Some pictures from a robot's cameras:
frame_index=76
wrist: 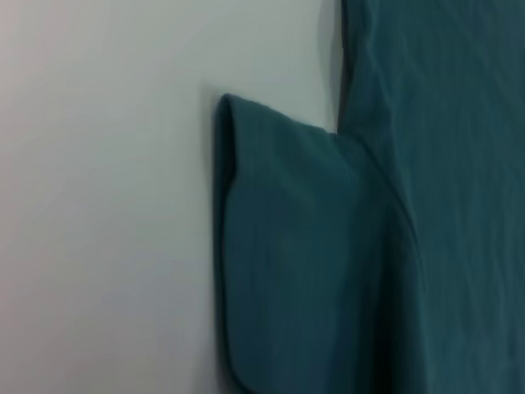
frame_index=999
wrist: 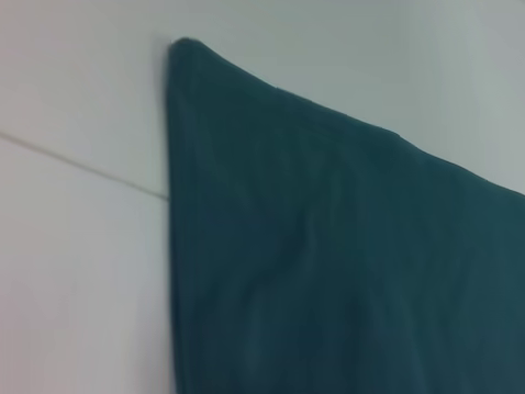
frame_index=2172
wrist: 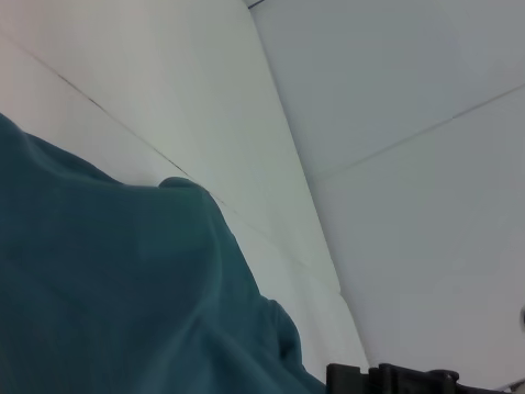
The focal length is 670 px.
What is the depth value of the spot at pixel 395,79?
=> Approx. 103.0 centimeters.
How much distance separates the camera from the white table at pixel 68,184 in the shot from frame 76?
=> Approx. 16.1 centimeters.
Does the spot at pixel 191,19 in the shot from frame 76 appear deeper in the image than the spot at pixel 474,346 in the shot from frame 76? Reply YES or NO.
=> NO.
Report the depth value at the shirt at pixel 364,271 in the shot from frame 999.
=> Approx. 37.8 centimeters.
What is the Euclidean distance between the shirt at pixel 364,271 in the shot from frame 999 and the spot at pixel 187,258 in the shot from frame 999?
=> Approx. 11.7 centimeters.
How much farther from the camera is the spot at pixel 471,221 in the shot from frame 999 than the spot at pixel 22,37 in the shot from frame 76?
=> 31.9 centimeters.
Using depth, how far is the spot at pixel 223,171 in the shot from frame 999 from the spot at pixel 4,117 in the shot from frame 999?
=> Approx. 11.2 centimeters.
